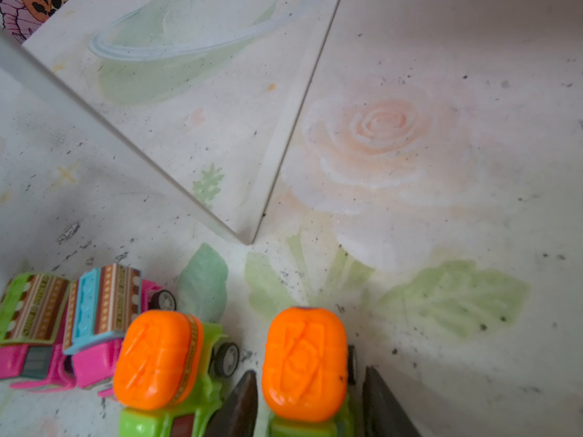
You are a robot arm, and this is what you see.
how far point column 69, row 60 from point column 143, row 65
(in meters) 0.131 m
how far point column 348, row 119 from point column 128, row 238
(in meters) 0.151 m
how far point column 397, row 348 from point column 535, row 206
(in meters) 0.081 m
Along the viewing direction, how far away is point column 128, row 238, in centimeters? 17.0 cm
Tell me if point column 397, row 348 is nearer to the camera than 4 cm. no
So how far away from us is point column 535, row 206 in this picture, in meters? 0.102 m
